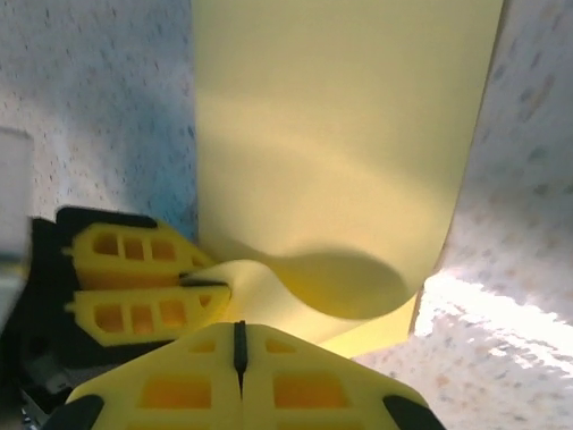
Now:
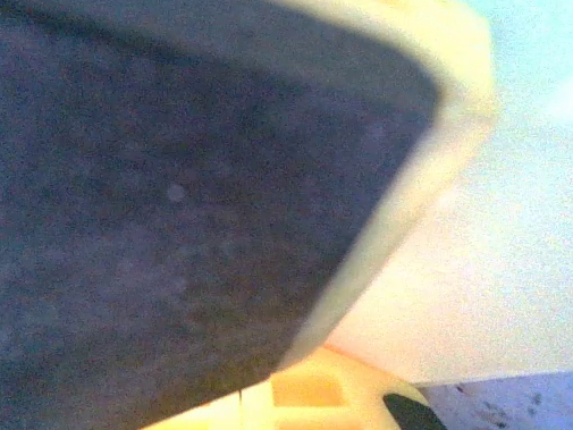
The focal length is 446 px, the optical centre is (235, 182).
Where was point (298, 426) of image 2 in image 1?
moved
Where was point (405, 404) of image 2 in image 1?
on the gripper
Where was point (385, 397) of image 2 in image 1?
on the gripper
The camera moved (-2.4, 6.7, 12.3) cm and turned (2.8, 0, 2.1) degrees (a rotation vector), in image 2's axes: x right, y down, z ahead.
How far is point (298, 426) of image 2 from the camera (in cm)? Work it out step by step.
In image 1: it moved, so can't triangulate
Depth by eye ≈ 5.6 cm
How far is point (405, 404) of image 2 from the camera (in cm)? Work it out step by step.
In image 1: it moves with the camera, so can't triangulate
Depth by eye ≈ 5.8 cm
